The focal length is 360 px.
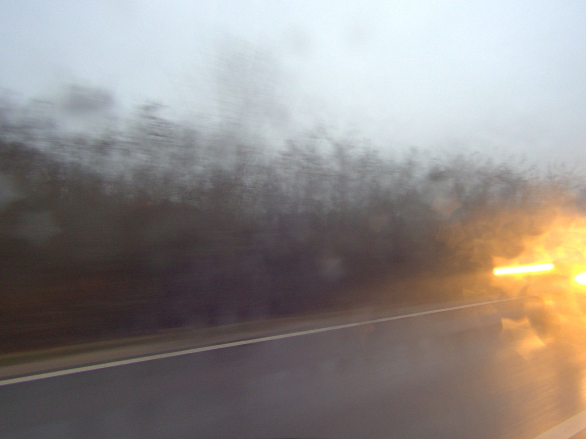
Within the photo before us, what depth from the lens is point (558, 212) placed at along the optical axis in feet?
75.1

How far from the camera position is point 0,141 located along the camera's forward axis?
15170 mm

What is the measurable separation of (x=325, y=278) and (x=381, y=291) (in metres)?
2.47

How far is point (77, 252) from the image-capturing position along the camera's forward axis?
26.3ft

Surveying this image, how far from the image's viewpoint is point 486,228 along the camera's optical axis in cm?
1653

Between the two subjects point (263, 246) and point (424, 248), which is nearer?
point (263, 246)

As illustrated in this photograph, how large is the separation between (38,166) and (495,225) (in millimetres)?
23972

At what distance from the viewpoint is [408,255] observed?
13285 millimetres

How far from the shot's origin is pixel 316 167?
2343 cm

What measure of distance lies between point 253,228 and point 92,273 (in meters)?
4.11

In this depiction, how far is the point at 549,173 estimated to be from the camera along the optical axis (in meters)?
41.0

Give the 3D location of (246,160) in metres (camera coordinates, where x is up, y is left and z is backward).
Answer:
(1.68, 1.37, -10.69)

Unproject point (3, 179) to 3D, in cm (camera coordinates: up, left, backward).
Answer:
(161, 1226, -1525)

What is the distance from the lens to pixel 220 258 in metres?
9.99

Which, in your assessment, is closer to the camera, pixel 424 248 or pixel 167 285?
pixel 167 285

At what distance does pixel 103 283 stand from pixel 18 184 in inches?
451

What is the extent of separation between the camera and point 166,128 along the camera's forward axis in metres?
8.59

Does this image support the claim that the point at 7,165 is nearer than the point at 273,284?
No

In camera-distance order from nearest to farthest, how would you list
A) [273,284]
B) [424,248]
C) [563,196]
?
[273,284]
[424,248]
[563,196]

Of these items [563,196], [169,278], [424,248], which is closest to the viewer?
[169,278]

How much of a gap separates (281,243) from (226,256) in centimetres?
230

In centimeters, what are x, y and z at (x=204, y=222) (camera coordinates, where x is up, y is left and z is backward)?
(-8, 272, -1109)

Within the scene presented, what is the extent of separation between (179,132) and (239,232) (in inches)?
122
